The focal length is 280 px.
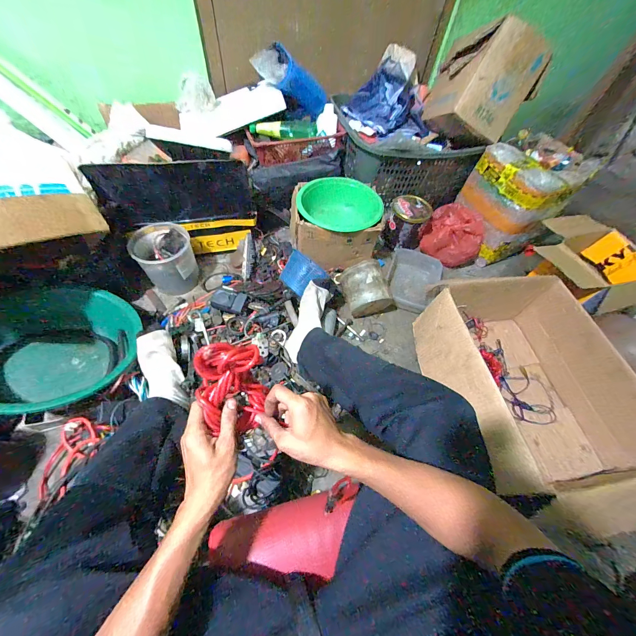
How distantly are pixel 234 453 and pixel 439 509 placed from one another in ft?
0.86

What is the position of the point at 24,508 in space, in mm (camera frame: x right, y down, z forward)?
(-632, 409, 612)

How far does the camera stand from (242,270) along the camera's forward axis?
0.97 meters

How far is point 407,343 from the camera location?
87.9cm

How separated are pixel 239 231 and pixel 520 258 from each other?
1068 millimetres

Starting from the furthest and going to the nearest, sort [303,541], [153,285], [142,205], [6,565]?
[153,285], [142,205], [6,565], [303,541]

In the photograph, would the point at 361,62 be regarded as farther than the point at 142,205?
Yes

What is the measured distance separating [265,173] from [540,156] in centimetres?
94.1

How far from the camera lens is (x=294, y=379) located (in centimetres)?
75.2

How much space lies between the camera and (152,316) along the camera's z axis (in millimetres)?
871

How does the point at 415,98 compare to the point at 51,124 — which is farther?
the point at 415,98

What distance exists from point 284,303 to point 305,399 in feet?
1.75

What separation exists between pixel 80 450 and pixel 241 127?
3.268 feet

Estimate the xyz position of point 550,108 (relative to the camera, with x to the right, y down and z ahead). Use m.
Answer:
(0.891, -0.803, 1.091)

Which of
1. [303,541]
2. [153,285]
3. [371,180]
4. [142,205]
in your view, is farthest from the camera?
[371,180]

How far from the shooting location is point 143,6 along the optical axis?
2.552 feet

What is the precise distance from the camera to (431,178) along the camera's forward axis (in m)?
1.04

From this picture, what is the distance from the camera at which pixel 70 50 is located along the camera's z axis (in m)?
0.80

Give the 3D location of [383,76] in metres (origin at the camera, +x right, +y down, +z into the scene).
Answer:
(0.246, -0.903, 1.063)

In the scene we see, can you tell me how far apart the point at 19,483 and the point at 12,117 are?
0.98 m

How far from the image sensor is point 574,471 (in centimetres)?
70.9

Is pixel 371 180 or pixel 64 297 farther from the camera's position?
pixel 371 180

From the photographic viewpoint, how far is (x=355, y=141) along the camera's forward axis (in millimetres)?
978
